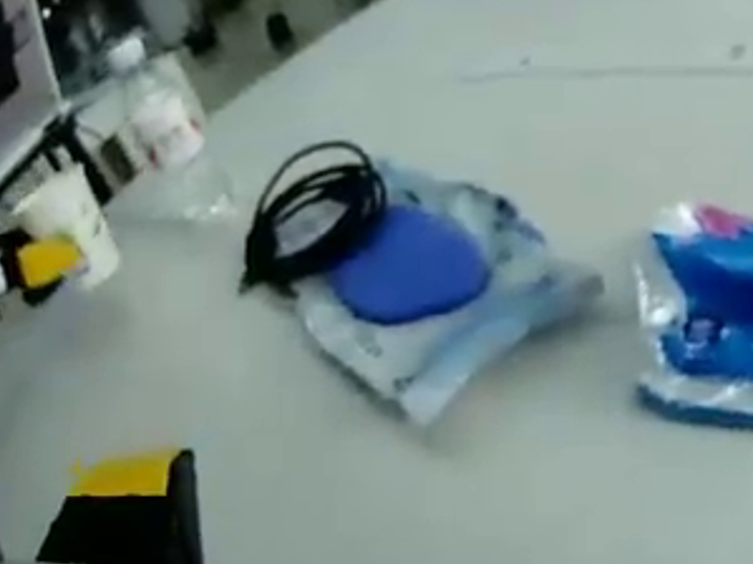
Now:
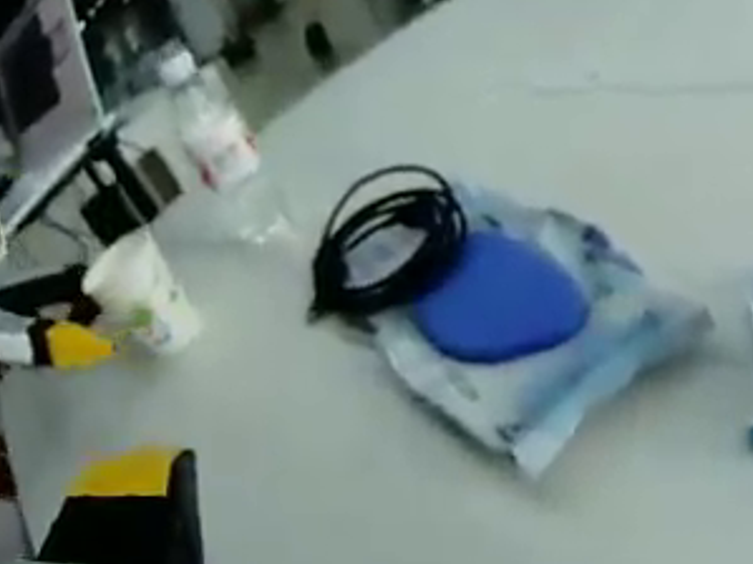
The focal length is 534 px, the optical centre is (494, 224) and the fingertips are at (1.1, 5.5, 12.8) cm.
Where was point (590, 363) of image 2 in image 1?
[483, 322]
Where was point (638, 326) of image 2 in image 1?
[533, 289]
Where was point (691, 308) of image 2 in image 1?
[583, 273]
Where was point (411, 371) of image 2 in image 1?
[324, 332]
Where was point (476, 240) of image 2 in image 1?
[395, 212]
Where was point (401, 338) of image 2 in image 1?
[318, 302]
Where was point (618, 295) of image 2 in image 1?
[516, 261]
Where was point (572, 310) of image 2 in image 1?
[474, 275]
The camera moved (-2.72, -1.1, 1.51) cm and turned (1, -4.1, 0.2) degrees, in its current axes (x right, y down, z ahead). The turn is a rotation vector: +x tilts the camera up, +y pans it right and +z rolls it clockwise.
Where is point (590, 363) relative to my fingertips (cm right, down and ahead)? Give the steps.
Match in image 1: (483, 322)
Lens distortion: small
With the camera's turn undone = (483, 322) rotated by (-1, 4.1, -0.2) degrees = (522, 332)
Parallax in x = 522 - 590 = -68 px
Pixels from centre = 522 - 494 = 28 px
Depth = (focal length * move right - pixels from centre * move ahead) / parallax = (534 * (-2.72) - 28 * 1.51) / (-68) = (-1452.48 - 42.28) / (-68) = -1494.76 / (-68) = 22.0 cm
Right of the camera ≈ 4.1 cm
Down from the camera ≈ 5.9 cm
Offset = (right, down, depth) - fingertips = (4.1, 5.9, 22.0) - (1.1, 5.5, 12.8) = (3.0, 0.4, 9.2) cm
If I closed now, would that point be between the fingertips? no
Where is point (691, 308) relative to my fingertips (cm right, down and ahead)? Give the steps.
Match in image 1: (583, 273)
Lens distortion: too large to triangulate
Depth ≈ 20.9 cm
Right of the camera ≈ 8.2 cm
Down from the camera ≈ 3.5 cm
Offset = (right, down, depth) - fingertips = (8.2, 3.5, 20.9) - (1.1, 5.5, 12.8) = (7.1, -2.0, 8.1) cm
If I closed now, would that point be between the fingertips? no
